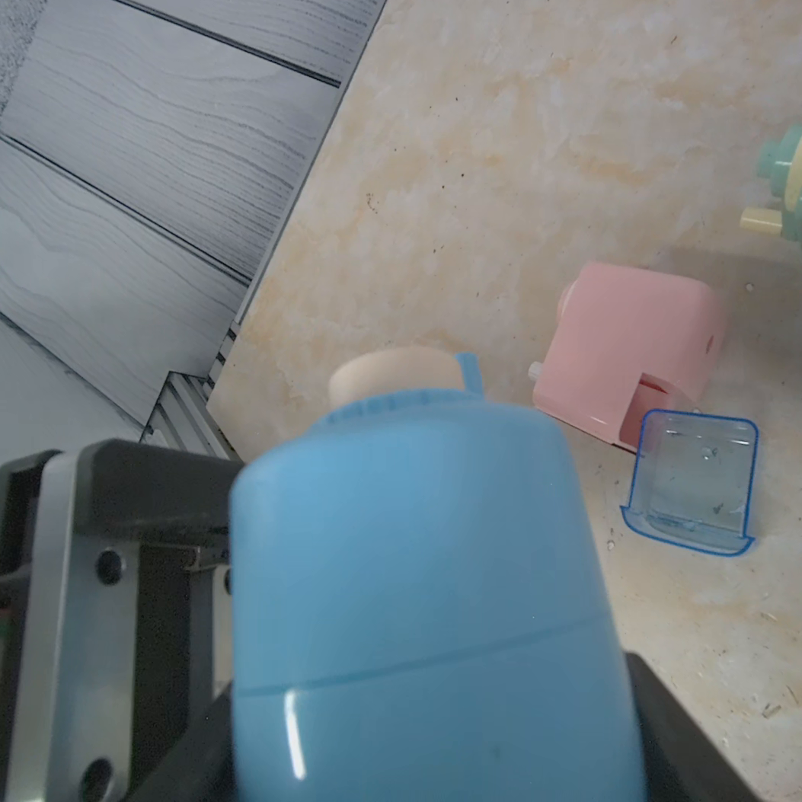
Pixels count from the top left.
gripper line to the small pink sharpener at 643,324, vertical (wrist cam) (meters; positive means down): -0.004
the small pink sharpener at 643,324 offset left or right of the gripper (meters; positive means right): 0.086
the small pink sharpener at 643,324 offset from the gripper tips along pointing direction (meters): 0.152
